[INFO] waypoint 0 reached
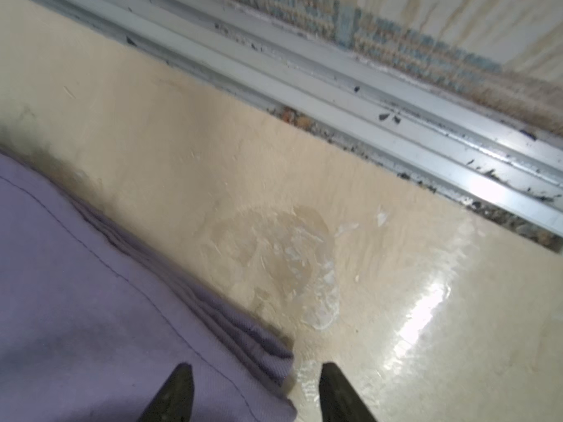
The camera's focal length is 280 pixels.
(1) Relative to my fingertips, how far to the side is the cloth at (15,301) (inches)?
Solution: 5.9 in left
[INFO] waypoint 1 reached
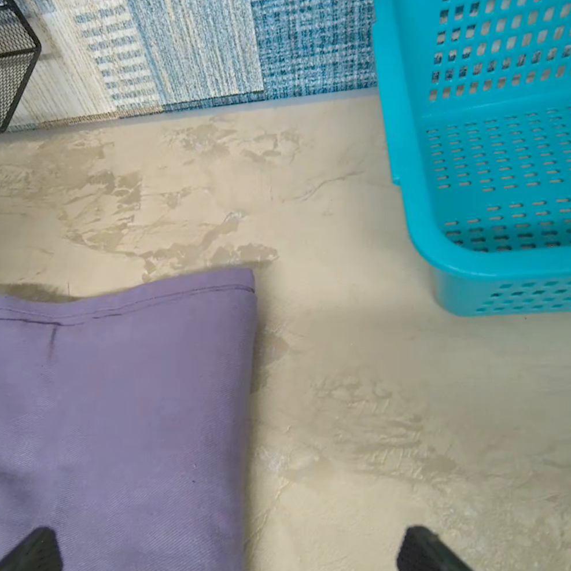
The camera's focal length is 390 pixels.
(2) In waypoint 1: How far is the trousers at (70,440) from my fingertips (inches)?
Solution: 9.4 in
